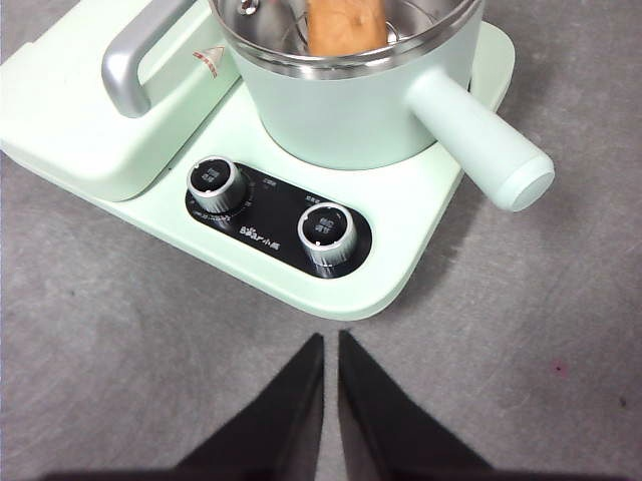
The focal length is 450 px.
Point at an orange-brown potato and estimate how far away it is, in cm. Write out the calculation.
Location: (346, 26)
Opposite edges: (308, 28), (386, 28)
Span in pixels = 386 - 308 = 78 px
Actual span ≈ 4.7 cm
Depth = focal length · actual span / span in pixels = 450 · 4.7 / 78 = 27.1 cm
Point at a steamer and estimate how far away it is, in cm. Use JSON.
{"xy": [350, 100], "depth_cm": 24.4}
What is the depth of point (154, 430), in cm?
29.8
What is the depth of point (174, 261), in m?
0.358
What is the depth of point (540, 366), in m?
0.281
